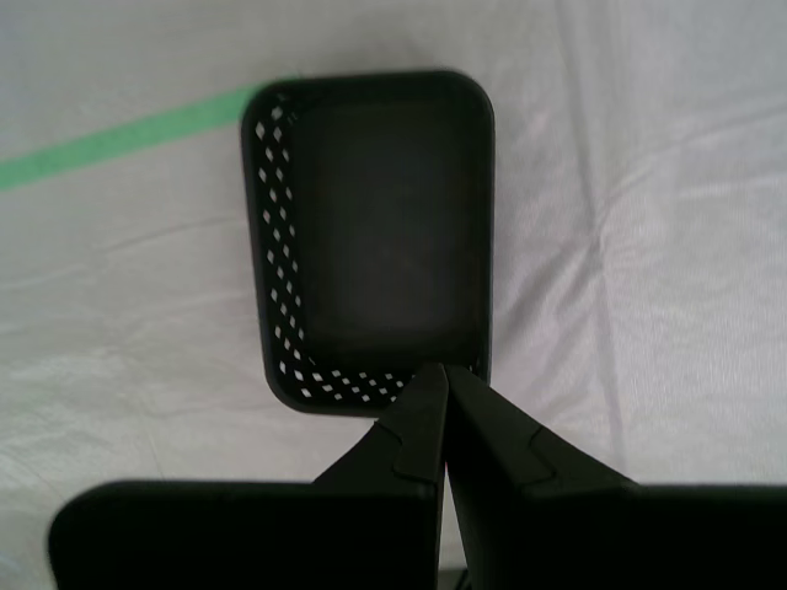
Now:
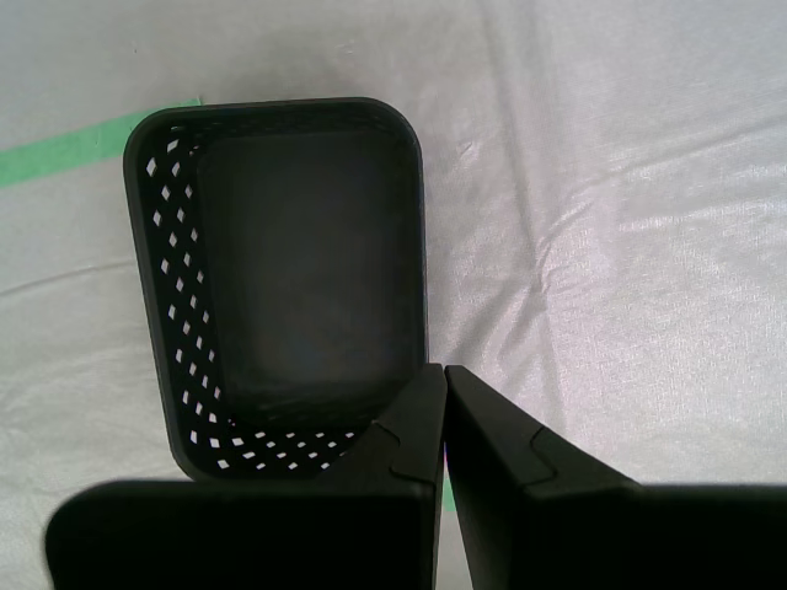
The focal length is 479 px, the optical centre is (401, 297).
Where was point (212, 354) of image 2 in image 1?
[298, 299]
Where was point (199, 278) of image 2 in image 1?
[291, 231]
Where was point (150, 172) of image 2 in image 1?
[259, 135]
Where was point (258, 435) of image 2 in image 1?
[335, 373]
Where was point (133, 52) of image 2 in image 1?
[244, 33]
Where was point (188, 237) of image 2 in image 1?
[284, 194]
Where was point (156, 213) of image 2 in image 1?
[261, 171]
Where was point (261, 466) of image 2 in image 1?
[338, 397]
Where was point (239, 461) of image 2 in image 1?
[319, 392]
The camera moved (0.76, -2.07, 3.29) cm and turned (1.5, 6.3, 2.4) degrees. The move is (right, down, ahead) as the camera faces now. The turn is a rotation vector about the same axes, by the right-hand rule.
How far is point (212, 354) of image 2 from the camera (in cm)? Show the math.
Match in image 1: (298, 299)
Lens distortion: small
Corrected for the turn = (298, 299) rotated by (-1.5, -6.3, -2.4) degrees = (242, 317)
Shift in y = 317 − 354 = -37 px
Pixels from centre = 317 − 297 = 20 px
Depth = (focal length × move down − pixels from centre × move ahead) / shift = (479 × (-2.07) − 20 × 3.29) / (-37) = (-991.53 − 65.8) / (-37) = -1057.33 / (-37) = 28.6 cm
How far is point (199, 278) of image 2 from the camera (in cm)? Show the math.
Match in image 1: (291, 231)
Lens distortion: small
Corrected for the turn = (291, 231) rotated by (-1.5, -6.3, -2.4) degrees = (232, 248)
Shift in x = 232 − 199 = 33 px
Pixels from centre = 232 − 401 = -169 px
Depth = (focal length × move right − pixels from centre × move ahead) / shift = (479 × 0.76 − (-169) × 3.29) / 33 = (364.04 − (-556.01)) / 33 = 920.05 / 33 = 27.9 cm
